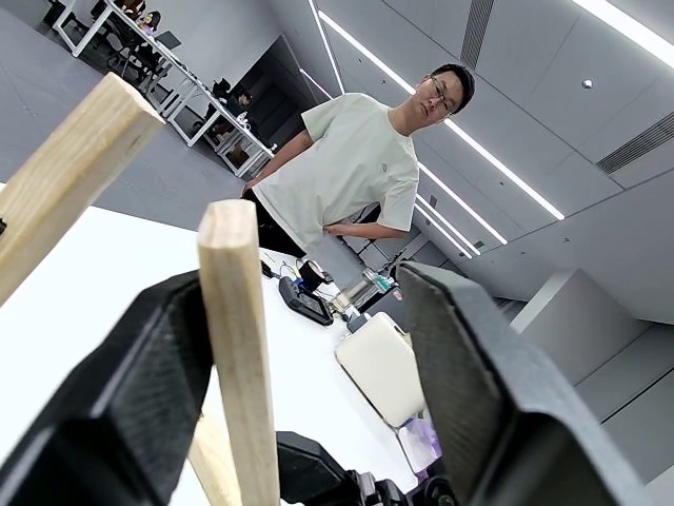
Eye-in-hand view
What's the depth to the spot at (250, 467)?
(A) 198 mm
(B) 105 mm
(B) 105 mm
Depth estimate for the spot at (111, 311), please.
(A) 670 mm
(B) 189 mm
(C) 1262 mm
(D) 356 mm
(D) 356 mm
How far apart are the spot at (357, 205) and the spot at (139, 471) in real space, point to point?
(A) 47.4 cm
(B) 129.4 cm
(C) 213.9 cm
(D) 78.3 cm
(B) 129.4 cm
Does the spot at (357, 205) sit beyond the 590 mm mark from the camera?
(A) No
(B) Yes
(B) Yes
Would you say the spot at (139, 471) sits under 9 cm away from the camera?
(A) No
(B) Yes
(B) Yes
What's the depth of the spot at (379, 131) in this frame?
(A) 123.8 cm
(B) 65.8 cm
(A) 123.8 cm
